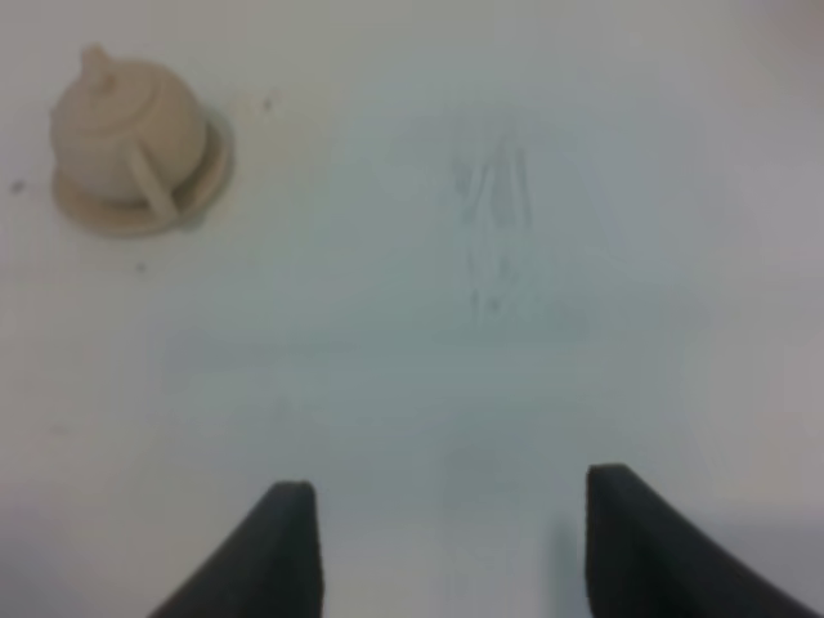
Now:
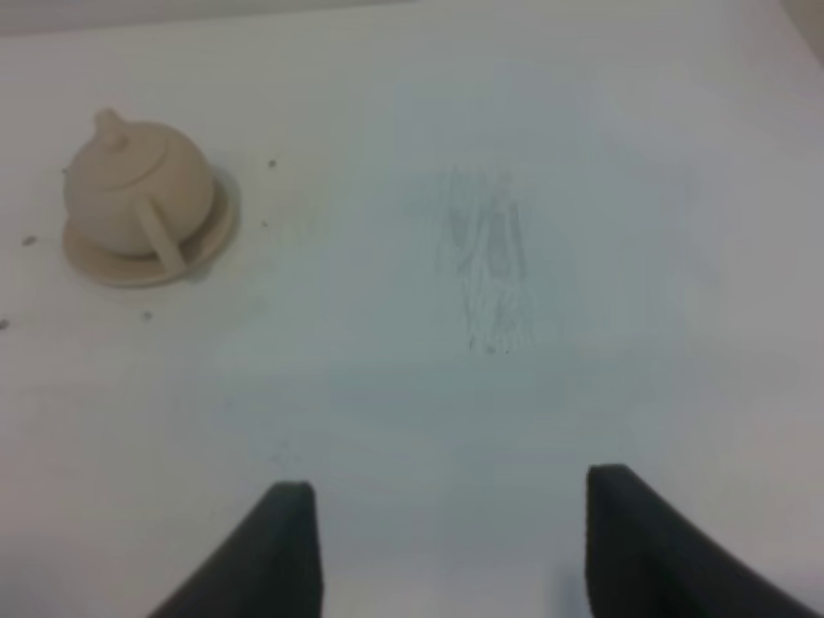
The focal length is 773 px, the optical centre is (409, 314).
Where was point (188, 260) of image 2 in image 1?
[181, 208]
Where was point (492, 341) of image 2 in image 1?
[495, 296]
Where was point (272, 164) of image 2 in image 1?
[268, 104]
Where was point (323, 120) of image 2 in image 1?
[321, 57]
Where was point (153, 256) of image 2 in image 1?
[145, 205]
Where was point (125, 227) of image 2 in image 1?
[115, 174]
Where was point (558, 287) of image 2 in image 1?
[564, 240]
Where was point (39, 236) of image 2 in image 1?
[27, 181]
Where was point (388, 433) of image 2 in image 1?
[388, 390]
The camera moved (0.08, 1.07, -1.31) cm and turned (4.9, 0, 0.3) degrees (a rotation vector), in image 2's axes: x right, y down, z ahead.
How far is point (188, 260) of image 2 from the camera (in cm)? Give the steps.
Match in image 1: (181, 208)
Lens distortion: small
Corrected for the turn = (181, 208) rotated by (-4.9, 0, -0.3) degrees = (182, 276)
Disparity in y = 276 − 260 = 16 px
Pixels from centre = 276 − 314 = -38 px
Depth = (focal length × move down − pixels from centre × move ahead) ÷ disparity = (773 × 1.07 − (-38) × (-1.31)) ÷ 16 = (827.11 − 49.78) ÷ 16 = 777.33 ÷ 16 = 48.6 cm
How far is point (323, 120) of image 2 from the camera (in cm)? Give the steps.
Match in image 1: (321, 57)
Lens distortion: small
Corrected for the turn = (321, 57) rotated by (-4.9, 0, -0.3) degrees = (322, 129)
Disparity in y = 129 − 120 = 9 px, too small to triangulate
Depth ≈ 58.7 cm
